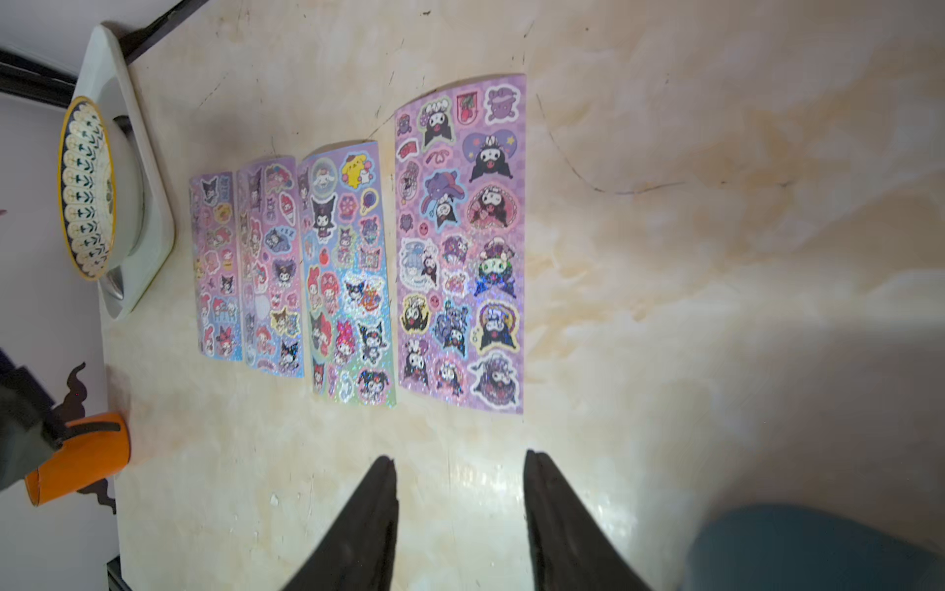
the top sheet at (460, 128) relative offset (hand frame) (cm; use signs: + is right and down and forward): (-0.2, -7.8, 14.2)
